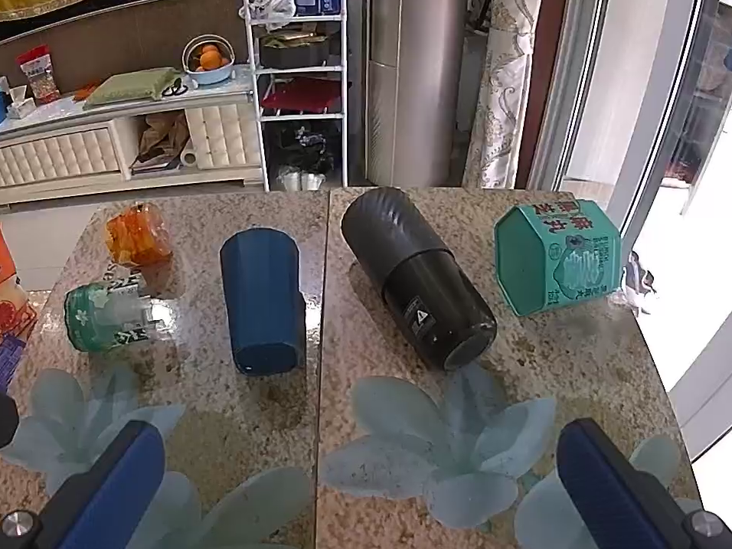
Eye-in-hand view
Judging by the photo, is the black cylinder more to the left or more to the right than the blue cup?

right

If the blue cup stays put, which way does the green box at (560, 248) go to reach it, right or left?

left

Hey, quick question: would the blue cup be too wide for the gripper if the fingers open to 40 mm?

yes

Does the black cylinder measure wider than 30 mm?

yes

